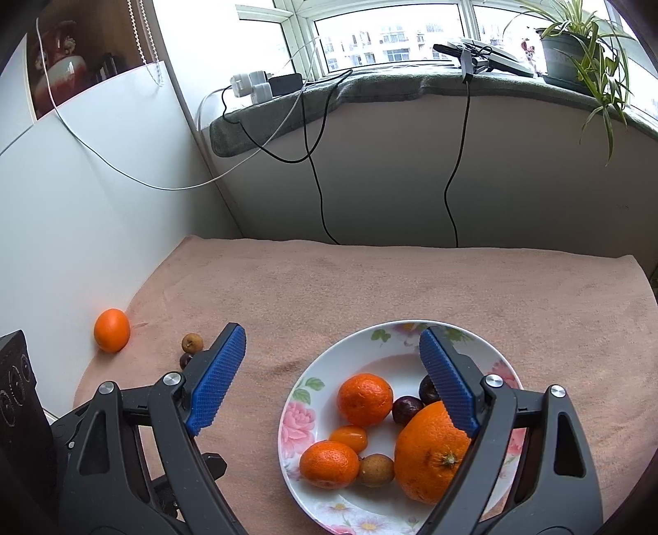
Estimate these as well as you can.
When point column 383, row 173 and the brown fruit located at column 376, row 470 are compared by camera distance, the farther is point column 383, row 173.
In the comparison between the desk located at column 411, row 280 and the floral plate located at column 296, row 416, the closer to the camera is the floral plate.
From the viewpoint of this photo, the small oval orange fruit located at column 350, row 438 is 6 inches away.
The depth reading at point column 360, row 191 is 16 inches.
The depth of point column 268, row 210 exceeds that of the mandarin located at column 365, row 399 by 15 inches.
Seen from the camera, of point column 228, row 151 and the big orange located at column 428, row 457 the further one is point column 228, row 151.
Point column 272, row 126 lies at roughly 15 inches from the camera.
